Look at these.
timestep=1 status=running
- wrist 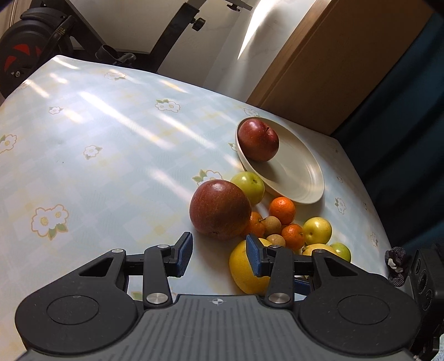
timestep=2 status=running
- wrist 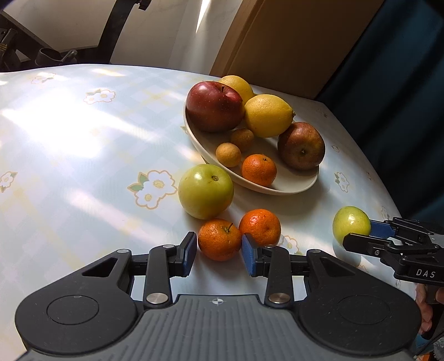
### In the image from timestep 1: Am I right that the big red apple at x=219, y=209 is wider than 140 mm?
No

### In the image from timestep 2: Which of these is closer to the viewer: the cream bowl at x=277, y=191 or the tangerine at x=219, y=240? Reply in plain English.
Of the cream bowl at x=277, y=191 and the tangerine at x=219, y=240, the camera is closer to the tangerine.

